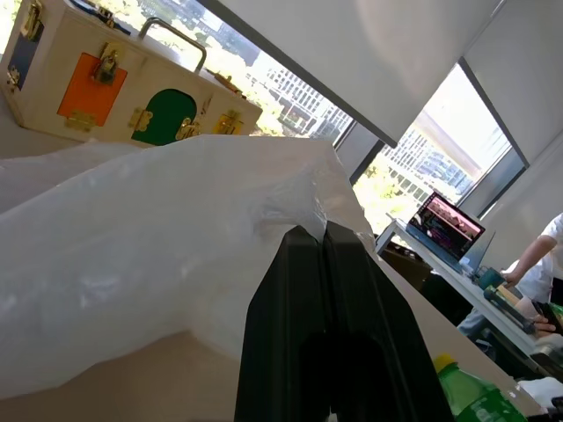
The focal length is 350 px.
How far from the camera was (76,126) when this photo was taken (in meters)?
0.381

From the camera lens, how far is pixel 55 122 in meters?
0.365

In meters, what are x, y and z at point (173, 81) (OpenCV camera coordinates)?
(-0.132, -0.163, 0.427)

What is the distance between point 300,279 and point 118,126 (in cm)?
41.5

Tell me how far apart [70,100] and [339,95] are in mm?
964

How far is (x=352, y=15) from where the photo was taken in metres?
1.026

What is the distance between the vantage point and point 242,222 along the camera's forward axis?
11.0cm

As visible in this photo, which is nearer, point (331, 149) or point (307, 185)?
point (307, 185)

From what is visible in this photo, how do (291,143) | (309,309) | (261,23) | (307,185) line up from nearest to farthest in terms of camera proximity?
1. (309,309)
2. (307,185)
3. (291,143)
4. (261,23)

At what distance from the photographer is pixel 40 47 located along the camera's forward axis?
33.7 centimetres

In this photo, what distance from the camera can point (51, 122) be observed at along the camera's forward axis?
363 millimetres

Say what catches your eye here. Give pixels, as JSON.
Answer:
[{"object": "laptop", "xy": [449, 228]}]

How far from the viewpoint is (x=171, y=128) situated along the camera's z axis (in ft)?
1.540

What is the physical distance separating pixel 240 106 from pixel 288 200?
1.509 feet

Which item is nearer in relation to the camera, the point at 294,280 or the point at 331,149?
the point at 294,280

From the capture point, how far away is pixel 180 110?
1.507 feet

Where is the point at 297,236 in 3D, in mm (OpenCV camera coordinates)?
(4, 6, 81)

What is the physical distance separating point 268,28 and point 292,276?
3.277 feet
